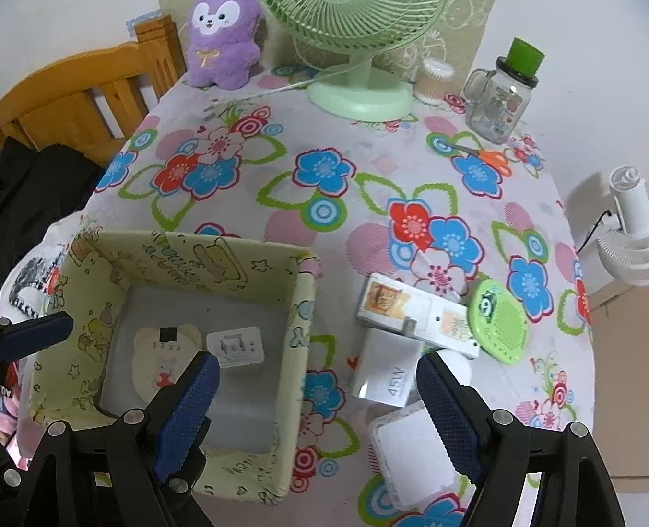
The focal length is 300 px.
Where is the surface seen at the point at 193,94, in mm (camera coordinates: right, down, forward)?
(-231, -304, 427)

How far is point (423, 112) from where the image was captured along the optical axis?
428 millimetres

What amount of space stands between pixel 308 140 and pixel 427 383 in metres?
0.348

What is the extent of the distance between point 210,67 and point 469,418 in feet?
1.783

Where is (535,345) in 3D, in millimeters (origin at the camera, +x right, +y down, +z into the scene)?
(237, 88, 260)

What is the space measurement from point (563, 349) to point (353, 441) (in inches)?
10.75

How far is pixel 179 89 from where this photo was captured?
435mm

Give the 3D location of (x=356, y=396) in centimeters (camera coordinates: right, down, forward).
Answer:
(2.5, 10.3, 21.3)

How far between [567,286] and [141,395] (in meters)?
0.504

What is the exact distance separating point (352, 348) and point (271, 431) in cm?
10.1

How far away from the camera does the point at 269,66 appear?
0.474 meters

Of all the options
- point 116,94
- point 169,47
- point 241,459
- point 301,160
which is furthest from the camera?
point 116,94

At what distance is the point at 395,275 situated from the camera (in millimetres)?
287

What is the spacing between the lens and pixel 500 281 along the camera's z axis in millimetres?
293

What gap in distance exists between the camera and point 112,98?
1.606 feet

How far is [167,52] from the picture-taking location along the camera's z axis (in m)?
0.401

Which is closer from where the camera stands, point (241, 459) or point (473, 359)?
point (241, 459)

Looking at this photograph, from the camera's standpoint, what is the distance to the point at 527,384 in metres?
0.240

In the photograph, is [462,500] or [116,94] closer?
[462,500]

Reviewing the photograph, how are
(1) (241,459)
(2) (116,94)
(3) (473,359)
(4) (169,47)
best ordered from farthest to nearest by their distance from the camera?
(2) (116,94), (4) (169,47), (3) (473,359), (1) (241,459)

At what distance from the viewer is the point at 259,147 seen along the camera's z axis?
360mm

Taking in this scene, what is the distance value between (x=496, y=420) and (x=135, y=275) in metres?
0.278

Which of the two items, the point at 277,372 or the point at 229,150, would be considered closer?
the point at 277,372
